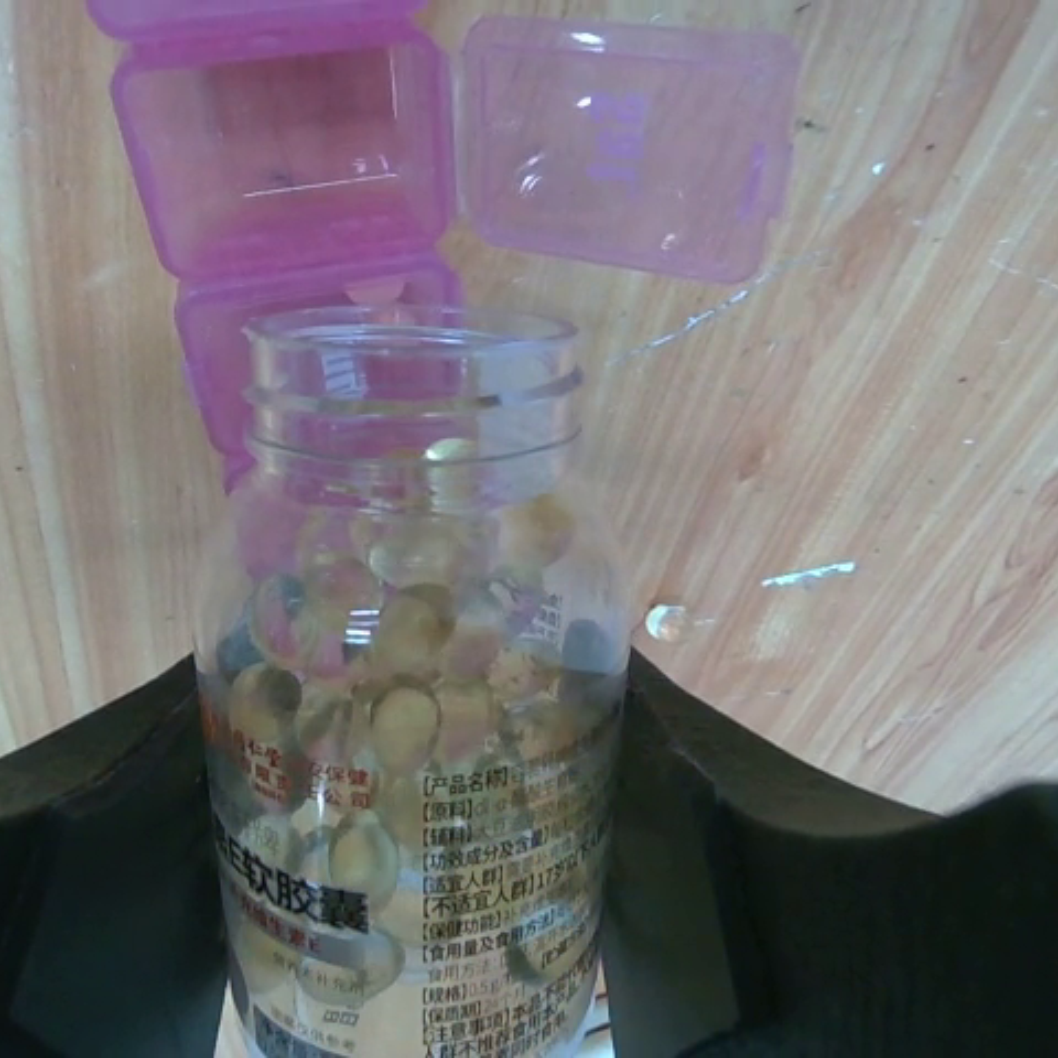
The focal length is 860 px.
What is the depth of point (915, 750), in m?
0.300
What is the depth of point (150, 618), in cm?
17.8
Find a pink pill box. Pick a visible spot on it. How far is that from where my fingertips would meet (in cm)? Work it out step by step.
Where the fingertips would meet: at (423, 636), depth ~ 14.9 cm
Pink pill box: at (298, 148), depth ~ 12.3 cm
Ahead = object depth - fingertip depth = 12.3 - 14.9 = -2.6 cm
Right of the fingertips ~ -1.7 cm
Down from the fingertips ~ -7.3 cm
Straight-line distance = sqrt(ahead**2 + right**2 + down**2) = sqrt((-2.6)**2 + (-1.7)**2 + (-7.3)**2) = 7.9 cm
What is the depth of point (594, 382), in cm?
16.5
